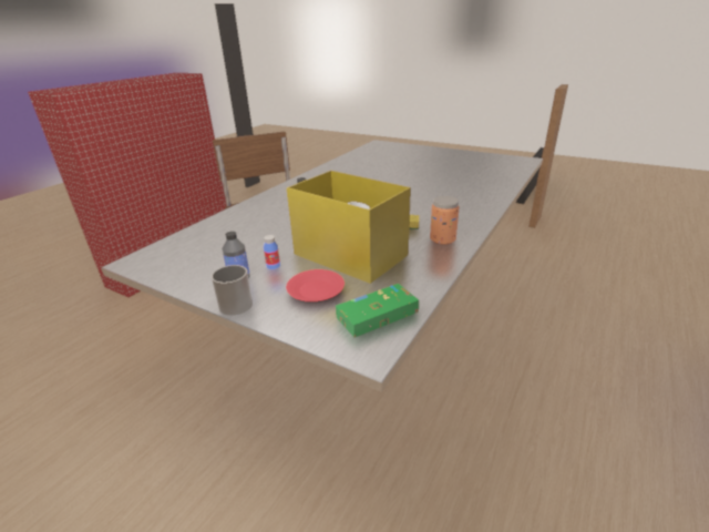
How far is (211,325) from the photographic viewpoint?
2272mm

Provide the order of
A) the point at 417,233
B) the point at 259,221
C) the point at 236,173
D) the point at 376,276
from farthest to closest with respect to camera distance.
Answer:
the point at 236,173 > the point at 259,221 > the point at 417,233 > the point at 376,276

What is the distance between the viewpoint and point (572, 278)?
2561 mm

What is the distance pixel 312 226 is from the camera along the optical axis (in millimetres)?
1216

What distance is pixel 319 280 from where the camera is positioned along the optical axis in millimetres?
1179

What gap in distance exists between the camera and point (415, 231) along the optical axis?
4.749ft

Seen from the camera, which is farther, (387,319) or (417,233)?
(417,233)

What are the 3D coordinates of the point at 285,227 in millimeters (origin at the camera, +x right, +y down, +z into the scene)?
(-249, -137, 1505)

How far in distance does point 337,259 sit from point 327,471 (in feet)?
2.678

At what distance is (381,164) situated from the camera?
6.996ft

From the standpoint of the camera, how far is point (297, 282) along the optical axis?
1163 mm

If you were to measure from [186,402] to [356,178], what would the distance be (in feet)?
4.057

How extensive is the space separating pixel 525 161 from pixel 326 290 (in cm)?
147.4

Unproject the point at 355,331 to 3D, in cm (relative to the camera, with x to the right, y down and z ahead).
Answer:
(0.1, 15.1, 96.0)

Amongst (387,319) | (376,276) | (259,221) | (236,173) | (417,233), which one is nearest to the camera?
(387,319)

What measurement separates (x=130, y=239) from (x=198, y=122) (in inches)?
33.49

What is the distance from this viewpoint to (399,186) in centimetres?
120.8

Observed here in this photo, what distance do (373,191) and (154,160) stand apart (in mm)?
1754

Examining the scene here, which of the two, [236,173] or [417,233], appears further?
[236,173]

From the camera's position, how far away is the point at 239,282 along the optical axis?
3.361 feet

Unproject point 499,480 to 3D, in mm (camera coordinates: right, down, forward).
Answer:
(504, 747, 1461)

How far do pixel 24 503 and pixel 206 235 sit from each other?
43.71 inches

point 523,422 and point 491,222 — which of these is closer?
point 491,222
